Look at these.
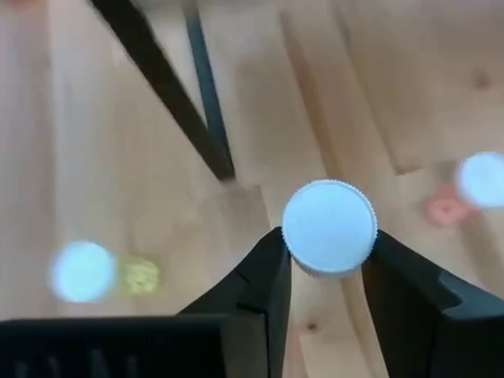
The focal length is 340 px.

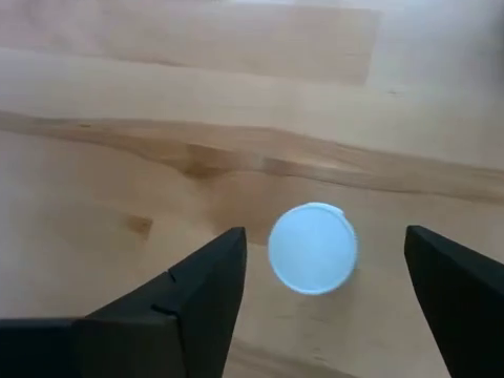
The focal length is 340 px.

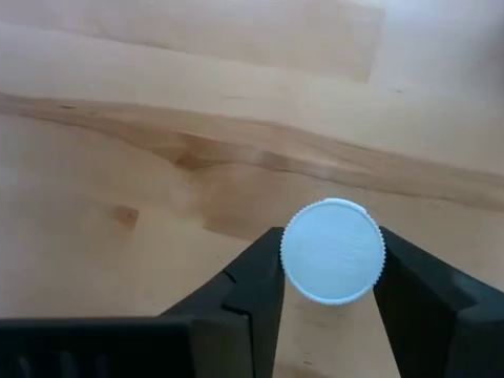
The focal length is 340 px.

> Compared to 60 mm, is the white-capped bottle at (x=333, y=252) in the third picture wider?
no
